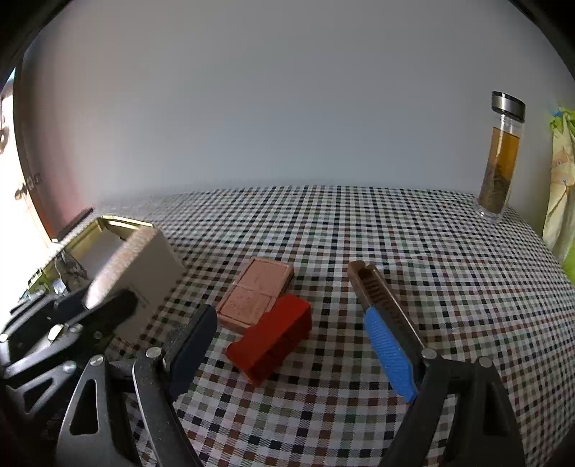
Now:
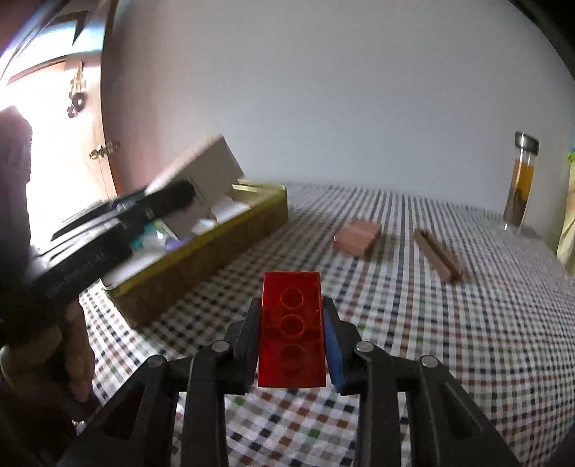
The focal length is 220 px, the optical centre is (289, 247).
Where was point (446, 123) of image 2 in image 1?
[393, 82]
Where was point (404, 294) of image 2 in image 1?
[316, 419]
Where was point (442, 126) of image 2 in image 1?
[387, 86]
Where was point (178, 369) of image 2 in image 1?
on the gripper
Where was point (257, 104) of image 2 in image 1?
[144, 103]
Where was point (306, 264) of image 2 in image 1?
hidden
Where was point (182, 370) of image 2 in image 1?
on the gripper
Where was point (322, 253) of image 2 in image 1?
hidden
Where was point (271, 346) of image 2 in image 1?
on the gripper
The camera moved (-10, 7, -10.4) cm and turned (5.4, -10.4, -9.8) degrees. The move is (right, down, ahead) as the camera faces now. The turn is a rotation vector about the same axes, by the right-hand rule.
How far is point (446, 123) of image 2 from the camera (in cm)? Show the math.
Match in image 1: (393, 82)
Lens distortion: too large to triangulate
Depth by eye ≈ 33.2 cm
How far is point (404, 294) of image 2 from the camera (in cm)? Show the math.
Match in image 1: (316, 419)
Lens distortion: too large to triangulate
Depth by eye ≈ 19.3 cm
